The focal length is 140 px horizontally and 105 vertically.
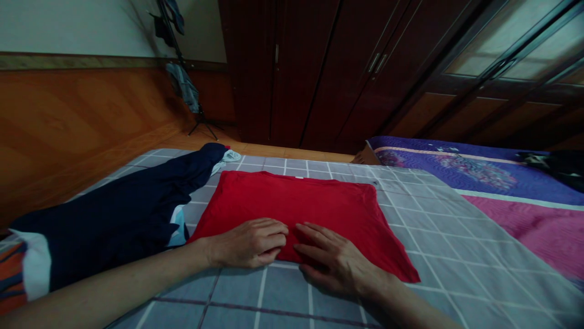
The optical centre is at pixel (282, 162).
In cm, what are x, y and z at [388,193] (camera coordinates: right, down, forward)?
(30.0, 11.7, 40.2)

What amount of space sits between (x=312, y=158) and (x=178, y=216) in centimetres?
147.8

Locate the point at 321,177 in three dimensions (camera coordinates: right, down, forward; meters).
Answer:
(0.120, 0.059, 0.435)

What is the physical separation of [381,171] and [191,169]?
1.909 ft

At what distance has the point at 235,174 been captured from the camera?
403 millimetres

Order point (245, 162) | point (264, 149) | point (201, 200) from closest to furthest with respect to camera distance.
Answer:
1. point (201, 200)
2. point (245, 162)
3. point (264, 149)

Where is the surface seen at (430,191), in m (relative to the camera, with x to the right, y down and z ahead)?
(0.437, 0.113, 0.421)

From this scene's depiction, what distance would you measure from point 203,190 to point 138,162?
258 mm

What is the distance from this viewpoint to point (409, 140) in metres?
1.047

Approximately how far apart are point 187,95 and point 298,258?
5.843ft

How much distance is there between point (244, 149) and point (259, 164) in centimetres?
136.0

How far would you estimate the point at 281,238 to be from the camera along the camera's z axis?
227 millimetres

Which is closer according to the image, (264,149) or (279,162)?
(279,162)

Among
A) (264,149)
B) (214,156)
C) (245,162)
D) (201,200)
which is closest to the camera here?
(201,200)

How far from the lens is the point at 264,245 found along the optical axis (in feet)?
0.700

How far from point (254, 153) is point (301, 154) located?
565 mm

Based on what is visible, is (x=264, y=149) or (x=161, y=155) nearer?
(x=161, y=155)

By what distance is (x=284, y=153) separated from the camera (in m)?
1.668

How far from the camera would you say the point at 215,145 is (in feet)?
1.585

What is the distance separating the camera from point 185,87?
4.224ft

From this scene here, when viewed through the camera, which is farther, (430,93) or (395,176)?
(430,93)

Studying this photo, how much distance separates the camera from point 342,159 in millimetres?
1655

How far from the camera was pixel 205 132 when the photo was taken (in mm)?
1948
